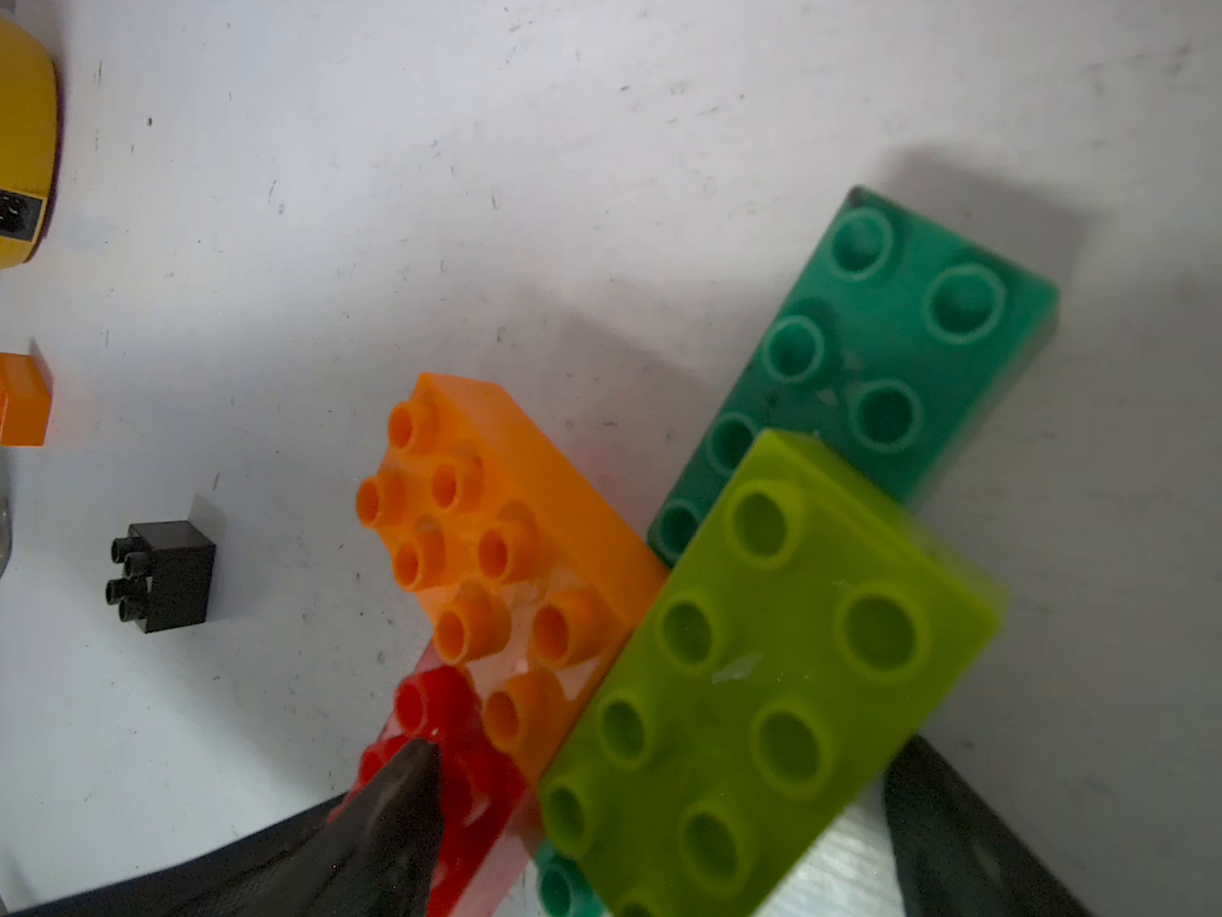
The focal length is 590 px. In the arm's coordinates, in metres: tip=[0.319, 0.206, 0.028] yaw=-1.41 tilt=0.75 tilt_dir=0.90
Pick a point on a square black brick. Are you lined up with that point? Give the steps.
Square black brick: at (163, 574)
Going straight down, the gripper lands at: (672, 769)
Gap right in the picture ≈ -0.233 m
Gap up in the picture ≈ 0.009 m
Picture right, in the arm's axes = (cos(yaw), sin(yaw)) = (cos(-1.41), sin(-1.41)) = (0.160, -0.987)
Picture up, in the arm's axes = (-sin(yaw), cos(yaw)) = (0.987, 0.160)
Move = gap right × picture right + gap up × picture up = -0.233 × (0.160, -0.987) + 0.009 × (0.987, 0.160) = (-0.028, 0.231) m
New position = tip + move = (0.319, 0.206) + (-0.028, 0.231) = (0.291, 0.437) m
Length of the move = √((-0.028)² + 0.231²) = 0.233 m
Lined up (within 0.02 m)? 0.233 ≥ 0.02, so no
